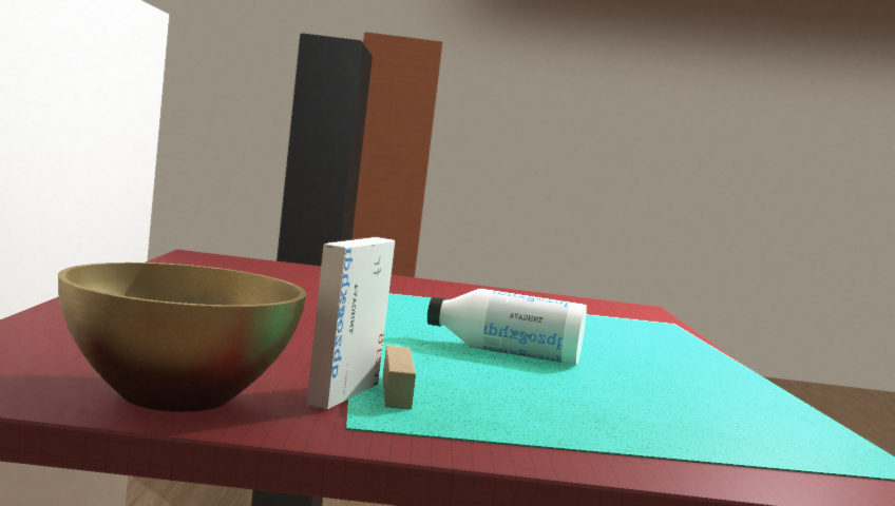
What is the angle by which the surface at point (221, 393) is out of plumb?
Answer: 43°
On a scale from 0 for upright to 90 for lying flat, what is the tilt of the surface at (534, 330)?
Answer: 4°
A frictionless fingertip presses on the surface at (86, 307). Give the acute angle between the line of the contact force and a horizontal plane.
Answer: 9°
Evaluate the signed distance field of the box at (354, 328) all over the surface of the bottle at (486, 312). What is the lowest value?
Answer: 18.8 cm
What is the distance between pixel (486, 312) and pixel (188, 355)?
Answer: 39.9 cm
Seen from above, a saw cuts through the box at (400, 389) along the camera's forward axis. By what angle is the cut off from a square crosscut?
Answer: 85°
